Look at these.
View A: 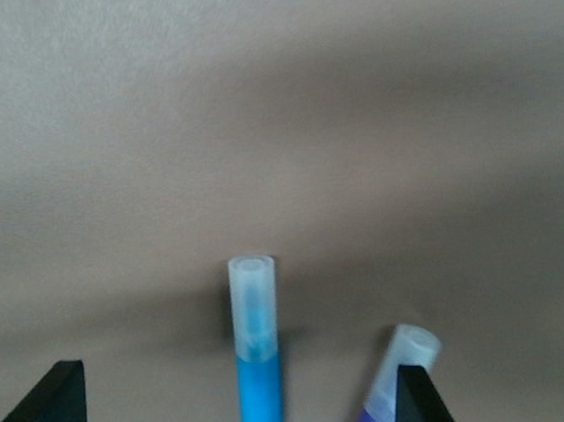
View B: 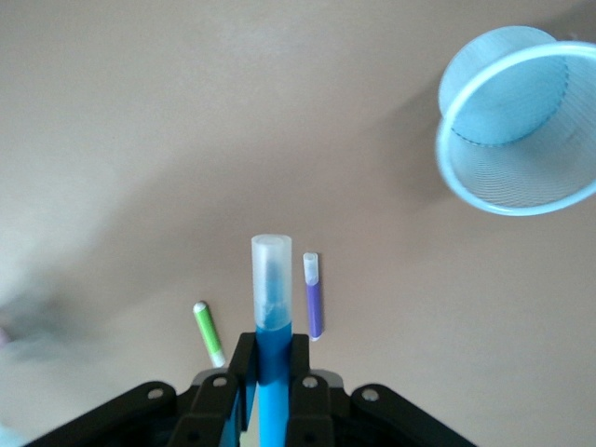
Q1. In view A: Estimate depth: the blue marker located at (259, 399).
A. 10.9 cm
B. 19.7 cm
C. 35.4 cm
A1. B

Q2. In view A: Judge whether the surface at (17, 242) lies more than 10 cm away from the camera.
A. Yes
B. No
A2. A

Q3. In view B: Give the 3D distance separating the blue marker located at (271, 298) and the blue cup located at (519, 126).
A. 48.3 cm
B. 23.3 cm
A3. B

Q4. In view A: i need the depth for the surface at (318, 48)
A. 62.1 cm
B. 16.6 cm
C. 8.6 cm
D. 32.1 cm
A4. B

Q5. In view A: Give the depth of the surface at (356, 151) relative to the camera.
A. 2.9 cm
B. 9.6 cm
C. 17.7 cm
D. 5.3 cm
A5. C

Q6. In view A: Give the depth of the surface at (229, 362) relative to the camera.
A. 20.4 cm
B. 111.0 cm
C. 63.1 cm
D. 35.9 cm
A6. A

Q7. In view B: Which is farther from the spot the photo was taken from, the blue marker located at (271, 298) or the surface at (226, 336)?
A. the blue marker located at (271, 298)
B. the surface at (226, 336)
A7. B

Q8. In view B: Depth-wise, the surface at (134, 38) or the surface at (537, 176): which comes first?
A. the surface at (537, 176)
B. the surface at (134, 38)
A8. A

